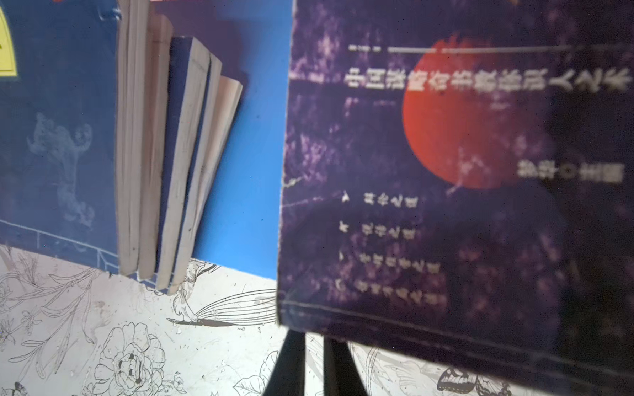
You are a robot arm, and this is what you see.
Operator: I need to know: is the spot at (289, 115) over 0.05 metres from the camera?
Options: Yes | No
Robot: Yes
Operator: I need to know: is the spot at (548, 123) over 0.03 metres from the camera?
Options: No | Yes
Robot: Yes
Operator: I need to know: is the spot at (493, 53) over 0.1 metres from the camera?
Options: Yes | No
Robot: No
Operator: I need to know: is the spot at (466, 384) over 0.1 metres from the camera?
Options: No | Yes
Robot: Yes
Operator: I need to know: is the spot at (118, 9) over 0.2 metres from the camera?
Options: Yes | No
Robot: No
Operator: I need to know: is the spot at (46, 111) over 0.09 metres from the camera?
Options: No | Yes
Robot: Yes
